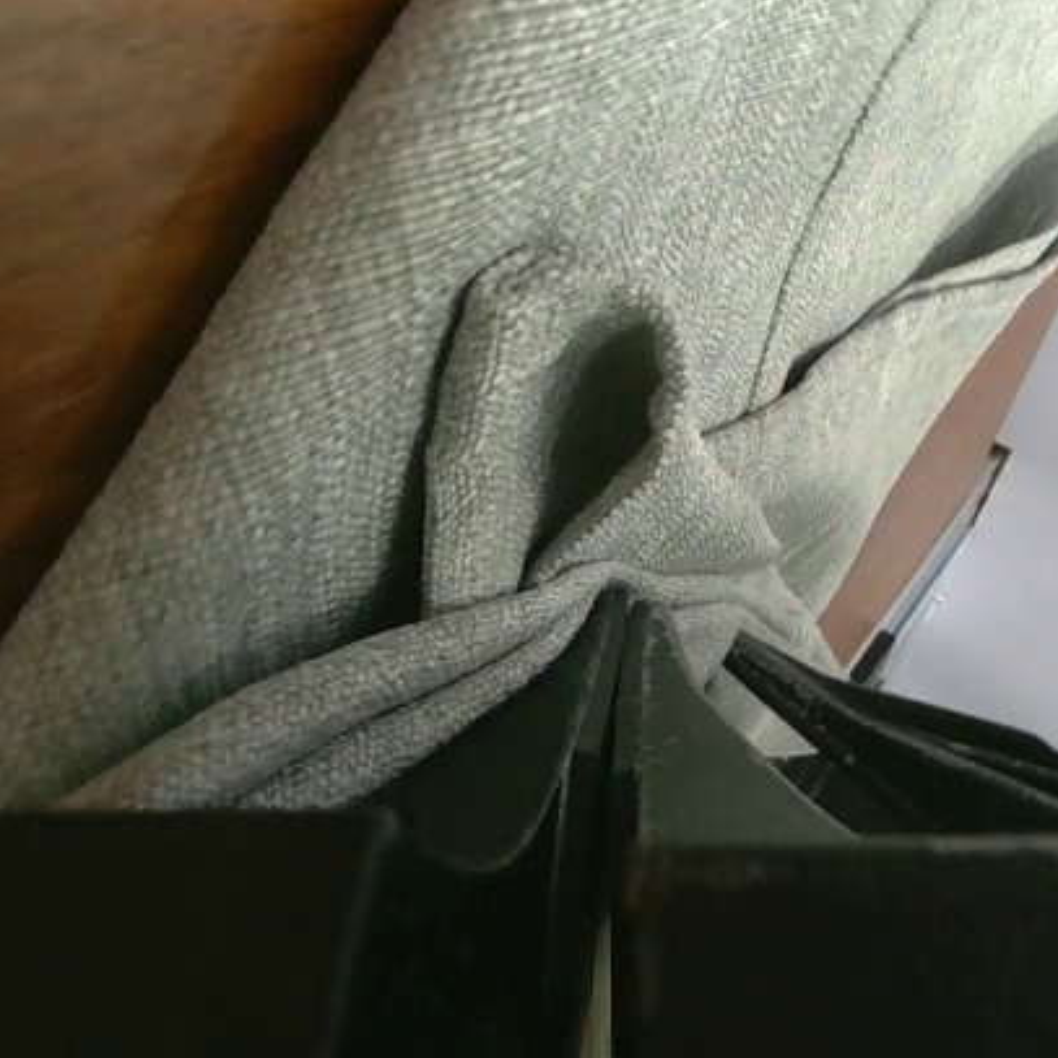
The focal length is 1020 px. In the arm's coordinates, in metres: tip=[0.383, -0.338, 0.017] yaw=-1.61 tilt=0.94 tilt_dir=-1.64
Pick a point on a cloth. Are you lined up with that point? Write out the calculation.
Cloth: pixel (723, 136)
Spot straight below the gripper: (575, 578)
Error right in the image: about 0.024 m
Error up in the image: about 0.065 m
Image right, in the arm's axes = (cos(yaw), sin(yaw)) = (cos(-1.61), sin(-1.61)) = (-0.039, -0.999)
Image up, in the arm's axes = (-sin(yaw), cos(yaw)) = (0.999, -0.039)
Move = error right * image right + error up * image up = 0.024 * (-0.039, -0.999) + 0.065 * (0.999, -0.039) = (0.064, -0.027) m
Goal = tip + move = (0.383, -0.338) + (0.064, -0.027) = (0.447, -0.365) m
Length of the move = sqrt(0.064^2 + (-0.027)^2) = 0.069 m
Lined up (within 0.02 m)? 0.069 >= 0.02, so no
